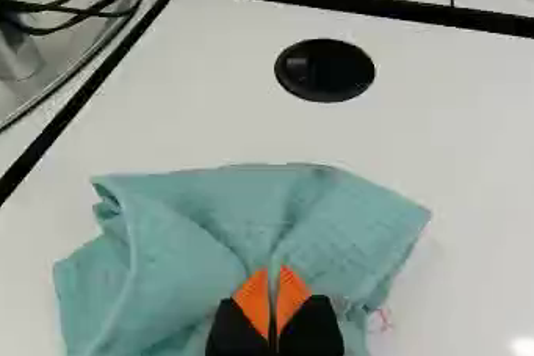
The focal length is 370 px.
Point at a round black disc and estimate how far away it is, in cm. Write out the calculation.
Pixel: (315, 68)
Endpoints: (274, 70), (375, 70)
Size in pixels = 375 − 274 = 101 px
Physical size ≈ 8.7 cm
Distance from the camera = focal length × physical size / size in pixels = 370 × 8.7 / 101 = 31.9 cm
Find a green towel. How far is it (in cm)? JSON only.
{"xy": [184, 236], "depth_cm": 19.8}
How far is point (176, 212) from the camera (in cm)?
20.6
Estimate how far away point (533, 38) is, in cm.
34.1
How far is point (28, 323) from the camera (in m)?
0.209
